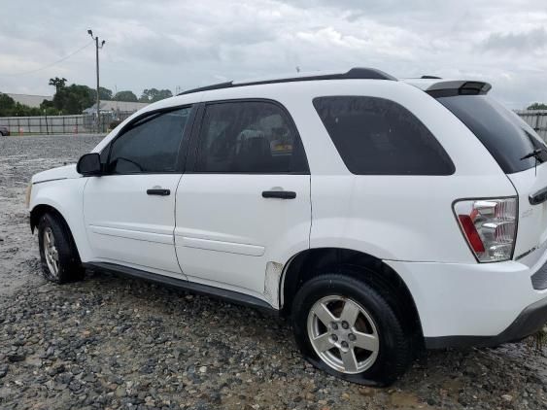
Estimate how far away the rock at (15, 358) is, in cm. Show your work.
Endpoints: (7, 358), (25, 356)
Physical size ≈ 12.4 cm
Size in the image = √((25 − 7)² + (358 − 356)²) = 18 px
Focal length ≈ 490 px
Depth = focal length × physical size ÷ size in the image = 490 × 12.4 ÷ 18 = 337.6 cm
